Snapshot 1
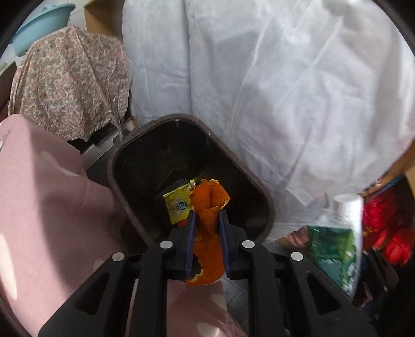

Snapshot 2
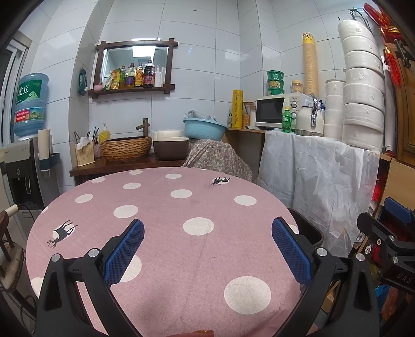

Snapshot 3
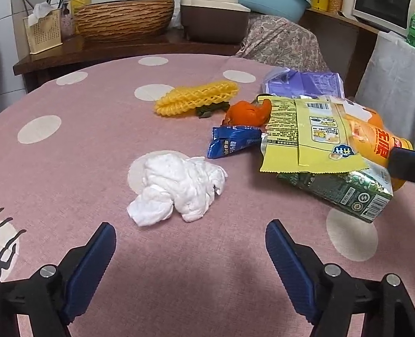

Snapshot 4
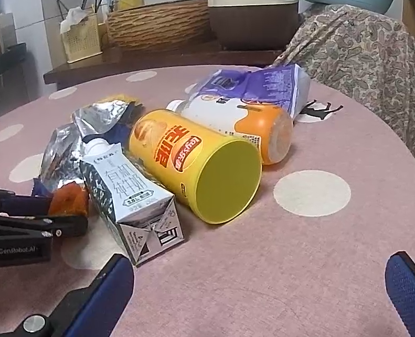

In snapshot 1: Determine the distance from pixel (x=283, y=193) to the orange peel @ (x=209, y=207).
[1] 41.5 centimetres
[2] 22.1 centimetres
2
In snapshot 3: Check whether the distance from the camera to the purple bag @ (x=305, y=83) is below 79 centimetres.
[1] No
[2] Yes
2
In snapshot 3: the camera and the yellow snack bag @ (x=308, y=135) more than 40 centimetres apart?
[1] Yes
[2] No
2
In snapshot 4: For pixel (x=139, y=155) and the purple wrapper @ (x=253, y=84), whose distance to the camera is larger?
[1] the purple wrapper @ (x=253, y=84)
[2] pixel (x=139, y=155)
1
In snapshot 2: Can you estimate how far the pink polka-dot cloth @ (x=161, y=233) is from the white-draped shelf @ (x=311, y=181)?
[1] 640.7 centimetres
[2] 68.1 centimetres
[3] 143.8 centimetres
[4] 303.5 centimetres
2
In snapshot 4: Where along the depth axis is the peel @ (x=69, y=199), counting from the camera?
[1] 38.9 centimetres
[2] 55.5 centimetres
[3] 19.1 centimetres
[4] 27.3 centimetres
4
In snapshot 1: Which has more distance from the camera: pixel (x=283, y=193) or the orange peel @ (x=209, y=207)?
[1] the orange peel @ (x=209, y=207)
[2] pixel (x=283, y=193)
2
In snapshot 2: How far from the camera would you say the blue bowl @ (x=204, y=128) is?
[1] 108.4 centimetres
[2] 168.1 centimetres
1
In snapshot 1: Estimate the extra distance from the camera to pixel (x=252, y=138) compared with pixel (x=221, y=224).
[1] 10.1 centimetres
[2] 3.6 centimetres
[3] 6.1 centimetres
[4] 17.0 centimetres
4
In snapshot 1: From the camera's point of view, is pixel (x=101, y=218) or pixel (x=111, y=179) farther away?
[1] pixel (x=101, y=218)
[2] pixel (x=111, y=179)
2
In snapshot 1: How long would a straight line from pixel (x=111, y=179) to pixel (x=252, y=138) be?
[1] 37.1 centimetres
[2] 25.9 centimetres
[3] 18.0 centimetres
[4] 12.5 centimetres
2
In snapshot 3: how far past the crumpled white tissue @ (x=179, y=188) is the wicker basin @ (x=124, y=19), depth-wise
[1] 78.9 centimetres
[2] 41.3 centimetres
2
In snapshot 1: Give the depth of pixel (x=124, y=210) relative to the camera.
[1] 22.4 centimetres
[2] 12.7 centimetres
1
